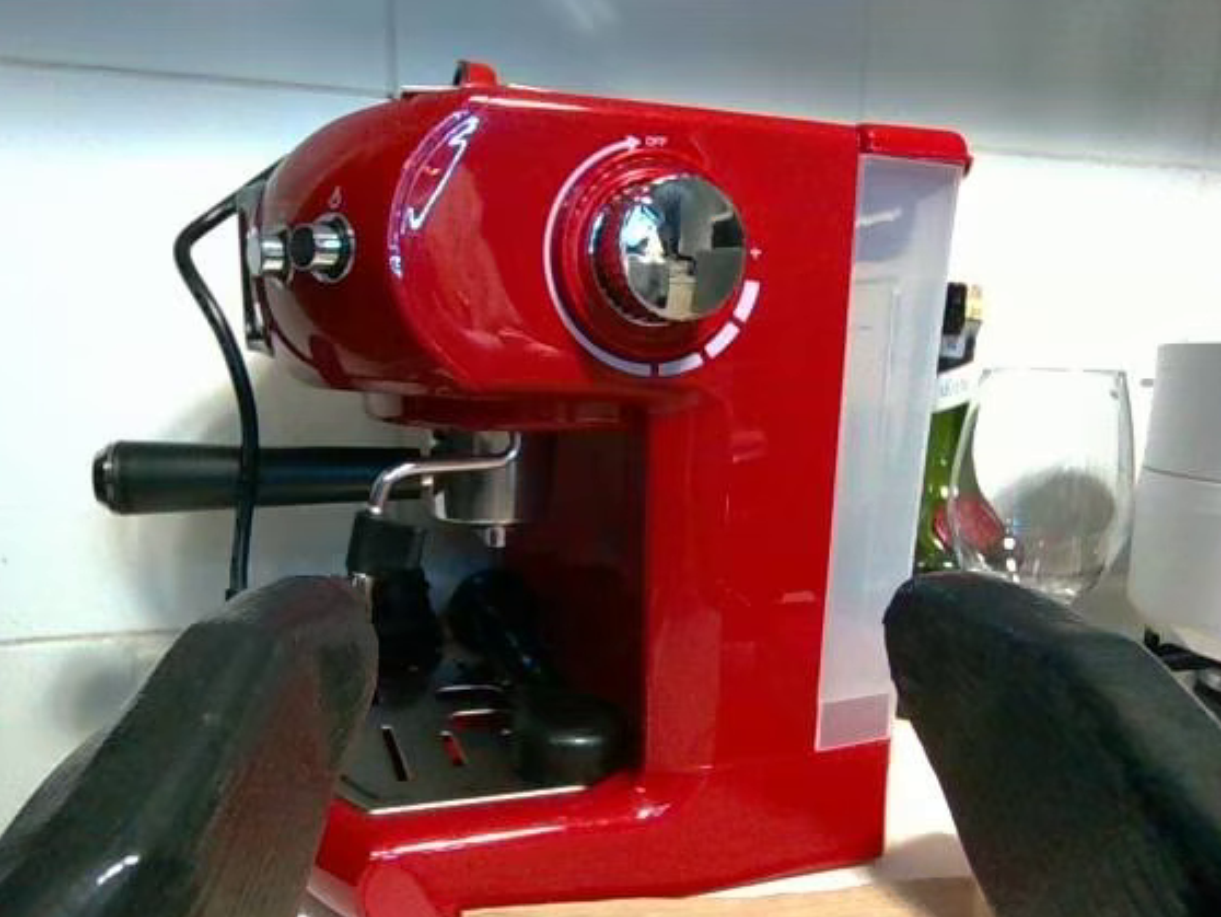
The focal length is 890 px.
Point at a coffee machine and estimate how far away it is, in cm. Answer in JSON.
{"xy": [653, 320], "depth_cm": 26.4}
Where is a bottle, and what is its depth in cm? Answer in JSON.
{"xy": [963, 298], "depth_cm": 46.2}
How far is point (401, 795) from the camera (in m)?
0.31
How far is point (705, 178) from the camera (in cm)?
27.0
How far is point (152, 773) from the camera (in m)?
0.06
